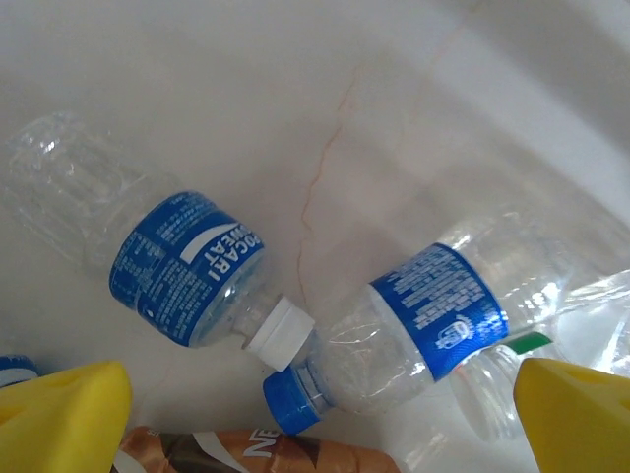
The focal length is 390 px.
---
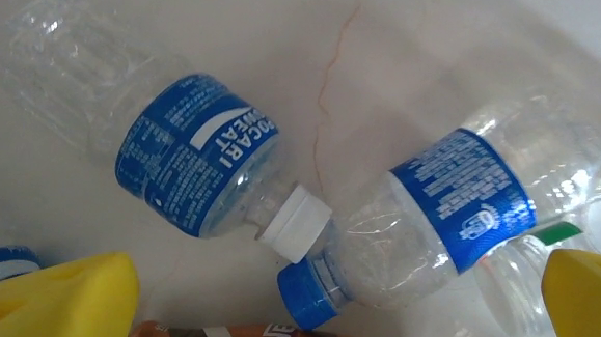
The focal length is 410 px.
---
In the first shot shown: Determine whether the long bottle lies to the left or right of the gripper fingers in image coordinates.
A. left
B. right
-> A.
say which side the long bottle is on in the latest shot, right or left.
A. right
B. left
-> B.
